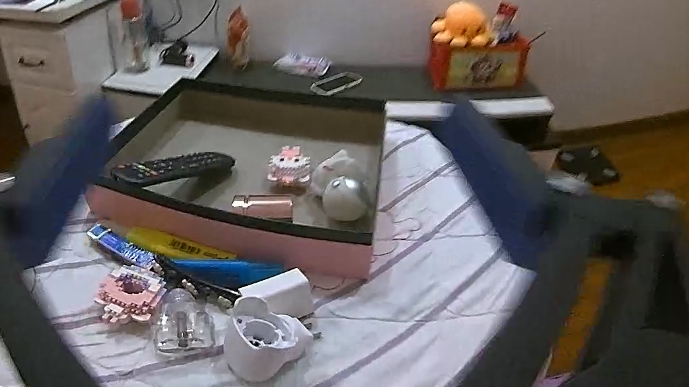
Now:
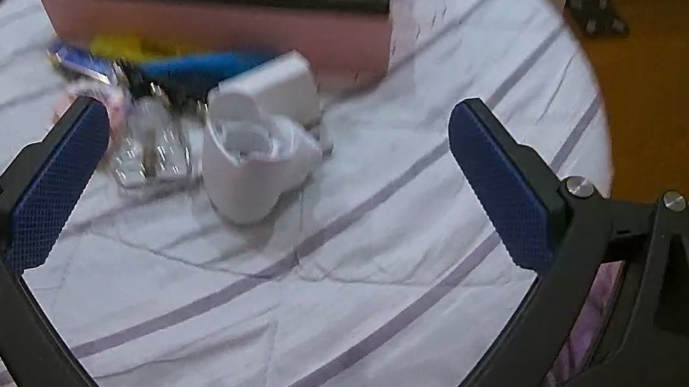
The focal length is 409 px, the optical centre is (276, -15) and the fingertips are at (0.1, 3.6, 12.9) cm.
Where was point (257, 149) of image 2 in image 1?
[267, 336]
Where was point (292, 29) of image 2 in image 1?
[296, 246]
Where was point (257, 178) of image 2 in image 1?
[267, 357]
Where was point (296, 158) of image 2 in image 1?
[295, 345]
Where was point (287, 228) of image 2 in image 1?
[284, 385]
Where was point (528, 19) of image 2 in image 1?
[485, 234]
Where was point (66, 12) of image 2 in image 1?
[106, 206]
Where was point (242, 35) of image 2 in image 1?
[255, 246]
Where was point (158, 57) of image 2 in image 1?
[186, 255]
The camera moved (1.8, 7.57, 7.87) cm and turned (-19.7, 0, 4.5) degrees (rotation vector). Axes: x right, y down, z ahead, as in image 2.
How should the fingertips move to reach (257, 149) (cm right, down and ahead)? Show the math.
Same point in image 1: (267, 336)
Lens distortion: too large to triangulate
Depth ≈ 18.3 cm
Right of the camera ≈ -0.9 cm
Down from the camera ≈ 7.8 cm
Offset = (right, down, depth) - fingertips = (-0.9, 7.8, 18.3) - (0.1, 3.6, 12.9) = (-1.0, 4.2, 5.4) cm
Is that point where the fingertips would close? no
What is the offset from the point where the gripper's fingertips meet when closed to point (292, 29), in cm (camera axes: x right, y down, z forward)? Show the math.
Same point in image 1: (296, 246)
Lens distortion: too large to triangulate
Depth ≈ 25.4 cm
Right of the camera = (x - centre x) * depth / focal length = (292 - 276) * 25.4 / 409 = 1.0 cm
Down from the camera = (y - centre y) * depth / focal length = (29 - (-15)) * 25.4 / 409 = 2.7 cm
Offset = (right, down, depth) - fingertips = (1.0, 2.7, 25.4) - (0.1, 3.6, 12.9) = (0.9, -0.9, 12.5) cm
Is that point where the fingertips would close? no
